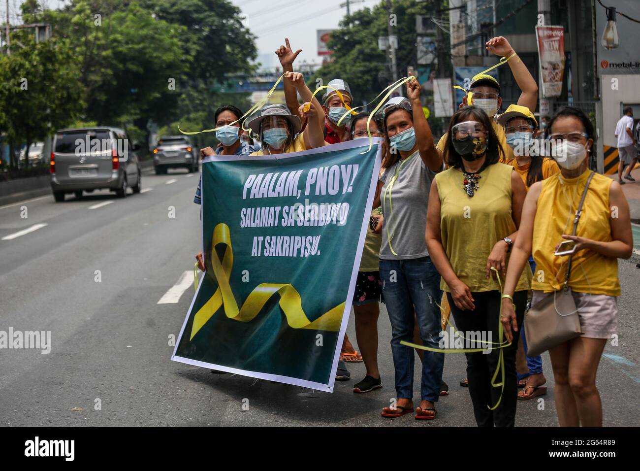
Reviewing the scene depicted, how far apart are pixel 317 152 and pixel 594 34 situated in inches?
713

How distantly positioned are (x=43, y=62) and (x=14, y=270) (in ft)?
47.5

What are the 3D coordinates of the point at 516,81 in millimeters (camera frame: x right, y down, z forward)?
(1210, -949, 5059)

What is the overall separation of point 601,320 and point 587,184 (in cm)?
63

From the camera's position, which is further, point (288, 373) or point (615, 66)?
point (615, 66)

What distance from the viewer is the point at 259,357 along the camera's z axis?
5438mm

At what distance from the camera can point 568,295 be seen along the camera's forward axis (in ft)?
12.4

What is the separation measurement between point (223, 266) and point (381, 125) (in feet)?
5.10

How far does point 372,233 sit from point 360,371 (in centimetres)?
122

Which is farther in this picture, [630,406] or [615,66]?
[615,66]

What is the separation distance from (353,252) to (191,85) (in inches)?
2012

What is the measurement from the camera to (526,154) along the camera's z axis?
5.07m

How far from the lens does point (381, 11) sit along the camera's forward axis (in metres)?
65.8

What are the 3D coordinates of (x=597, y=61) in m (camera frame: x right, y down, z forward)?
(7.27, -4.54, 21.50)

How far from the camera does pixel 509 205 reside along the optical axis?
4.18m

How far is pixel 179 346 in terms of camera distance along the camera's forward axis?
6.16 metres

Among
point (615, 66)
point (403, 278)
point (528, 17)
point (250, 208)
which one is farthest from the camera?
point (528, 17)

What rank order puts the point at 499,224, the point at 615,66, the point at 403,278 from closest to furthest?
the point at 499,224 → the point at 403,278 → the point at 615,66

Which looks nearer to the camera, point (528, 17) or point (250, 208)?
point (250, 208)

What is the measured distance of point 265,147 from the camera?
583 centimetres

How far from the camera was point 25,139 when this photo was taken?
80.8 ft

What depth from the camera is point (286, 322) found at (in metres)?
5.32

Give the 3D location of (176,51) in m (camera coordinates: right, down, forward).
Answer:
(-7.44, -9.54, 42.66)
